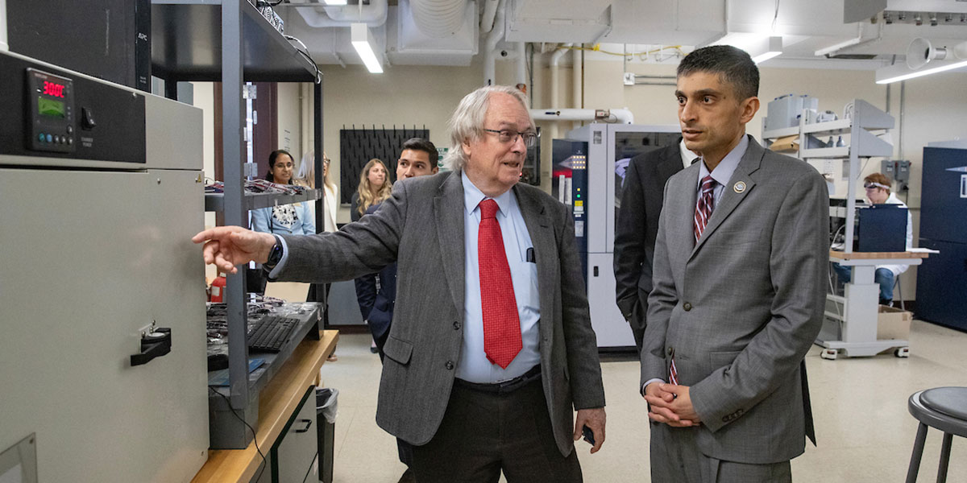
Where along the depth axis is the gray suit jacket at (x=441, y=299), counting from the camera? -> The gray suit jacket at (x=441, y=299) sits about 211.1 centimeters away.
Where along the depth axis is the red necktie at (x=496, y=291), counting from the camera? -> The red necktie at (x=496, y=291) sits about 214.3 centimeters away.
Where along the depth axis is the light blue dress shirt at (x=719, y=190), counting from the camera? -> The light blue dress shirt at (x=719, y=190) sits about 213.9 centimeters away.
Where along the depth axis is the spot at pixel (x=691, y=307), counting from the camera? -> The spot at pixel (x=691, y=307) sits about 208.2 centimeters away.
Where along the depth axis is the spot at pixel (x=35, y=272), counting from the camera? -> The spot at pixel (x=35, y=272) sits about 122.9 centimeters away.
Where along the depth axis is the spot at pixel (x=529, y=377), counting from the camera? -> The spot at pixel (x=529, y=377) sits about 218.1 centimeters away.
